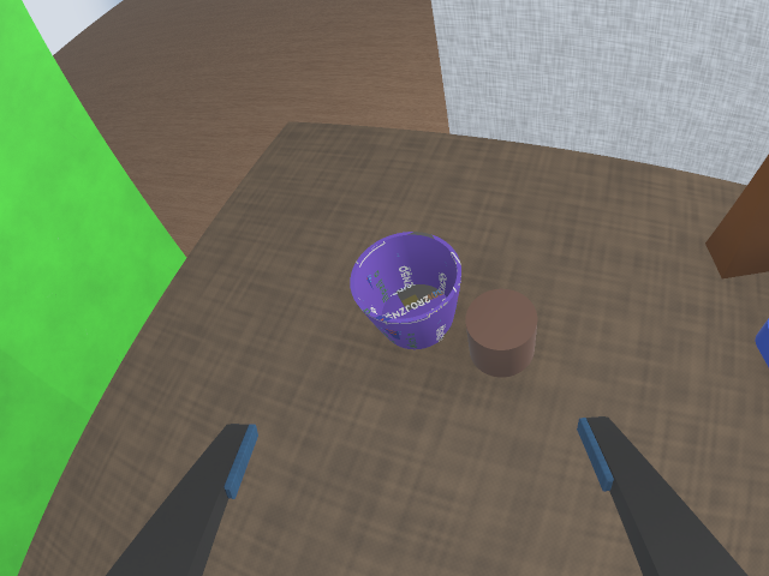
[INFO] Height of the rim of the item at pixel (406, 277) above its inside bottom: 1.2 in
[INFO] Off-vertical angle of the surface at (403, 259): 11°
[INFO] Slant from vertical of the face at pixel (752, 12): 0°
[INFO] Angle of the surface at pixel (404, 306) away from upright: 90°
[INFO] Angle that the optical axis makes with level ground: 52°
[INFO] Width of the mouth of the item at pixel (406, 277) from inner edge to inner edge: 1.8 in
